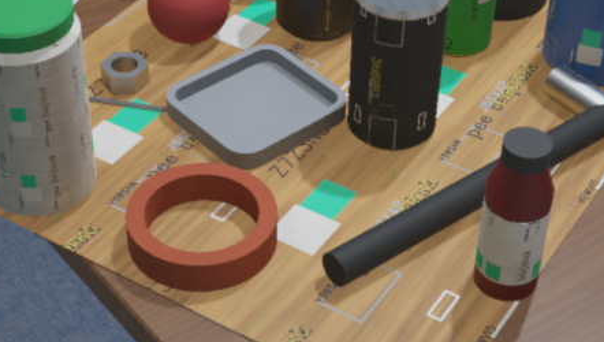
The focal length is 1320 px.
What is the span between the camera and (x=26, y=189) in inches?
34.59

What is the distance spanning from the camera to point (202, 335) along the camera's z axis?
32.48 inches

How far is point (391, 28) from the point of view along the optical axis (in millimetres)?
888

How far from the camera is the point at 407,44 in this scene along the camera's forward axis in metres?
0.896

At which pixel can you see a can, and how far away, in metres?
(396, 56), 0.902 metres

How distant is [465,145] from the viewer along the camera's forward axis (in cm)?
96.8

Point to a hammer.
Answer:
(469,189)

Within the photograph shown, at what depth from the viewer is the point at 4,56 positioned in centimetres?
81.3

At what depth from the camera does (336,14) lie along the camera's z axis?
1044mm

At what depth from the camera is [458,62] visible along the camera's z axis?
1047mm
